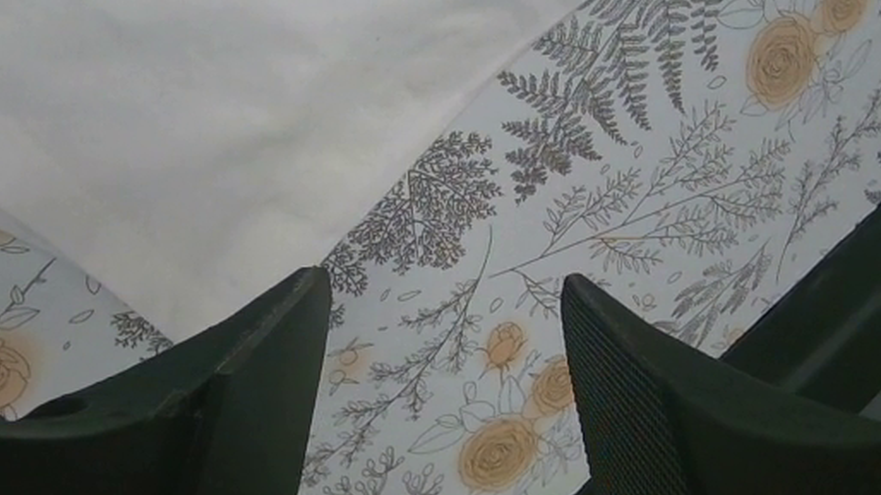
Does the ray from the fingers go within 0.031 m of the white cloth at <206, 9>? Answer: Nope
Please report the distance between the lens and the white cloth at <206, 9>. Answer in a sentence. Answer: It's about 0.201 m away.
